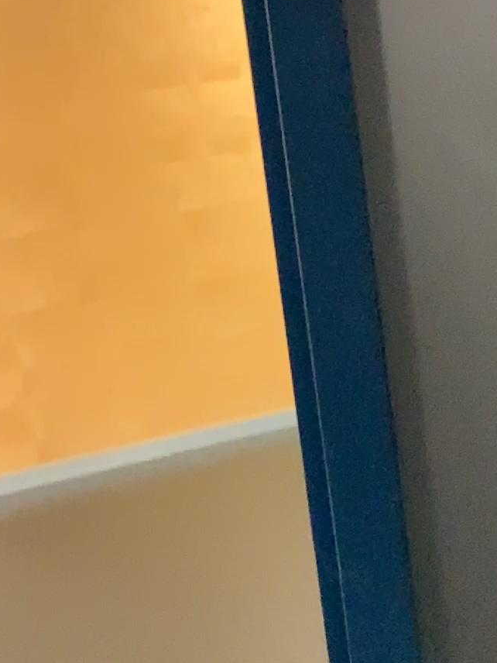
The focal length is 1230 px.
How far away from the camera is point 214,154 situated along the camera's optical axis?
4973 mm

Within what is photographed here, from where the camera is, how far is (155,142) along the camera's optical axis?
489 centimetres

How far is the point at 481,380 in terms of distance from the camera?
2.17 metres

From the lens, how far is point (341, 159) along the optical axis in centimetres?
254

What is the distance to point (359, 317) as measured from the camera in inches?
102

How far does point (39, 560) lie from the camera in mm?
3963

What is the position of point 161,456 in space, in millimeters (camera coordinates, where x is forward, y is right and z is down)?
(4940, -342, 493)

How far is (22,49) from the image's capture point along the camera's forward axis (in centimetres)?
467

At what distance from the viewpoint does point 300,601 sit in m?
3.38

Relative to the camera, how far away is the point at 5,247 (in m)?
4.76
